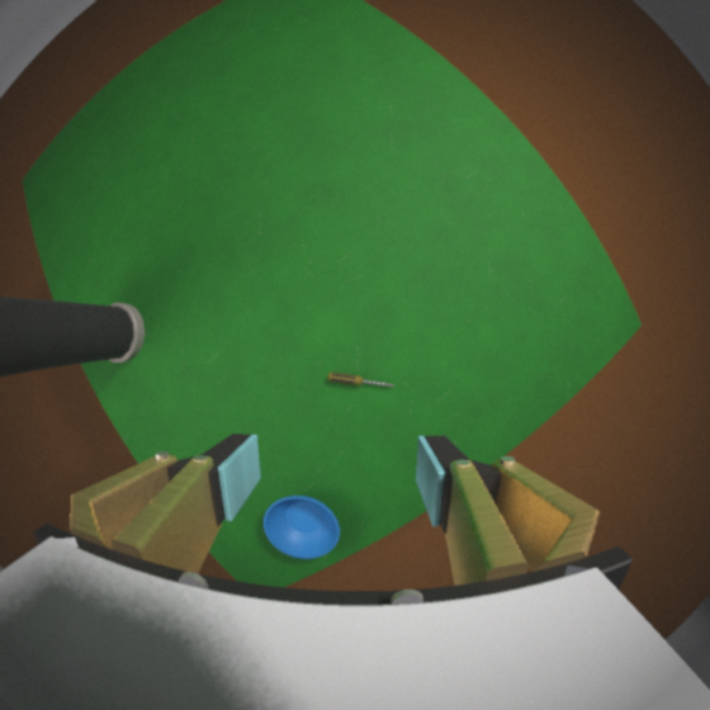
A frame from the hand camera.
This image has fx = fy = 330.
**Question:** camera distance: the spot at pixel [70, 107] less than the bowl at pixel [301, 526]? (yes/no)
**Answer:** no

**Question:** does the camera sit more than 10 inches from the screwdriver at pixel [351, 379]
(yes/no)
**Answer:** yes

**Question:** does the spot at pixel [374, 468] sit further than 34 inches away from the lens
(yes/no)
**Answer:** no

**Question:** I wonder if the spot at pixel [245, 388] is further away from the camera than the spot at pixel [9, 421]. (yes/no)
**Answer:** no

